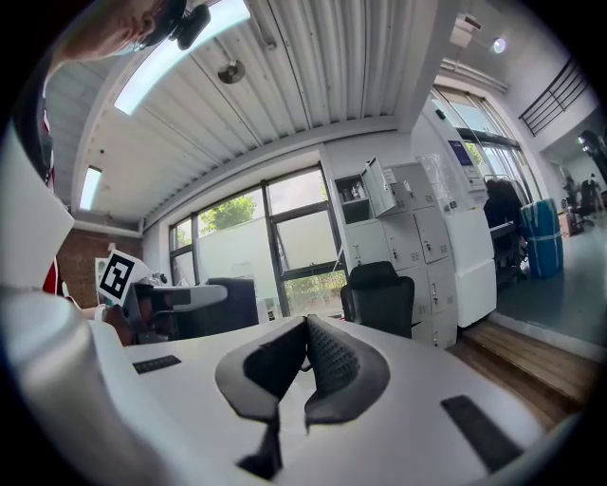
Camera-to-surface at (271, 179) range, in metres?
Answer: 2.24 meters
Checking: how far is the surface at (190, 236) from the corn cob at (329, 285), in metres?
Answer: not in the image
is the surface at (326, 283) closer than 3.6 meters to the camera
Answer yes or no.
Answer: yes
